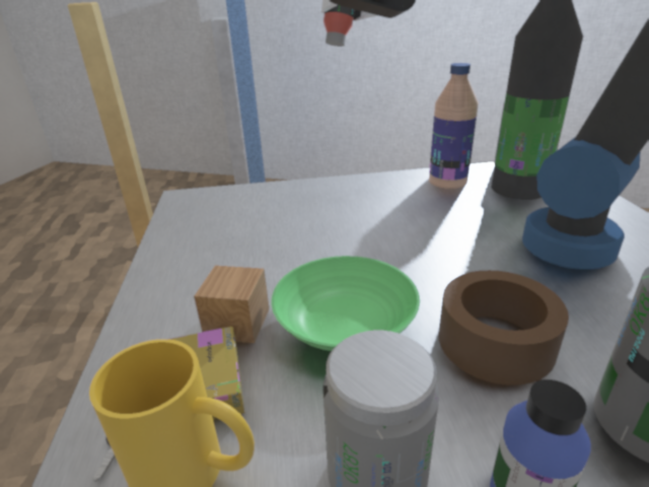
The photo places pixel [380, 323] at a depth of 18.4 inches.
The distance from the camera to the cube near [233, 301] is 16.9 inches.
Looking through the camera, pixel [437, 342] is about 17.5 inches away.
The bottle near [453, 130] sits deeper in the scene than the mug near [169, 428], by 17.2 inches.
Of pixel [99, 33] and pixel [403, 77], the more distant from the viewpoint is pixel [403, 77].
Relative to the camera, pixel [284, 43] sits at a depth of 103.6 inches.
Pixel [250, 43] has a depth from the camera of 105.8 inches.
